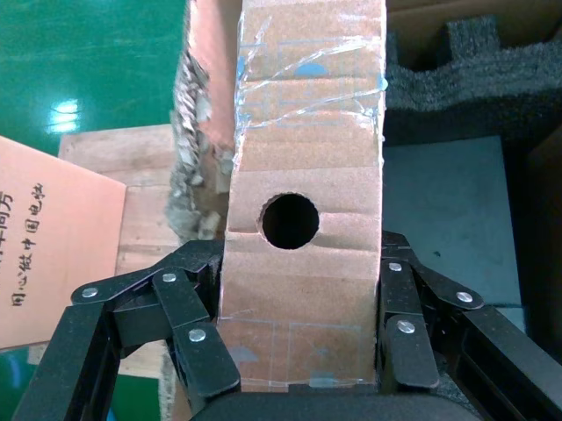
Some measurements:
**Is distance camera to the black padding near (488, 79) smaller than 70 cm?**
Yep.

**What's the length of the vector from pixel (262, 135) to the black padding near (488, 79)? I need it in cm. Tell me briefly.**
The distance of pixel (262, 135) from the black padding near (488, 79) is about 26.8 cm.

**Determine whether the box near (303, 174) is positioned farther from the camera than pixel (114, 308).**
Yep.

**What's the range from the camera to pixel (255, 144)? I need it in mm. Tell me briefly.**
Looking through the camera, pixel (255, 144) is about 134 mm away.

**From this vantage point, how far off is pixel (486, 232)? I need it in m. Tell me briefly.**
The z-distance from the camera to pixel (486, 232) is 0.384 m.

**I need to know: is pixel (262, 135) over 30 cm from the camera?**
Nope.

